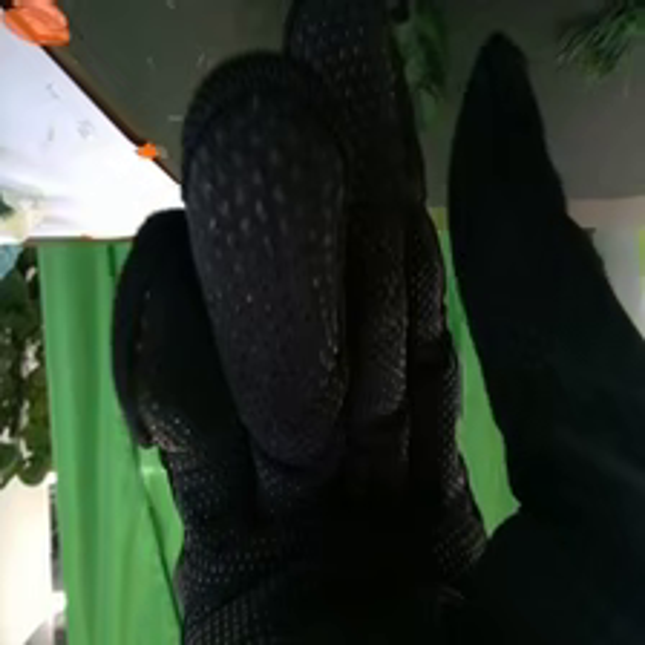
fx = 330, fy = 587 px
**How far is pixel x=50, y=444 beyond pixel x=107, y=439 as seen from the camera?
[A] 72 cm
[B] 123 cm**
[B] 123 cm

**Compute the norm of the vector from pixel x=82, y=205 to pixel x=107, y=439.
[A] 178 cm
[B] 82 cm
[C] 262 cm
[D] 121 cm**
[D] 121 cm

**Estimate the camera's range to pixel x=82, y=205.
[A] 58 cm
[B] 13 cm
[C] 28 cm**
[C] 28 cm

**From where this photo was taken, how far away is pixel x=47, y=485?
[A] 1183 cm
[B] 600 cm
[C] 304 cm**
[C] 304 cm

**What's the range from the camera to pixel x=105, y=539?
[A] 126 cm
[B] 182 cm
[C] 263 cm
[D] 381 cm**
[A] 126 cm

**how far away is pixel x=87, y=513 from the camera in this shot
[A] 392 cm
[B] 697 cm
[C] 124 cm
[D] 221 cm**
[C] 124 cm

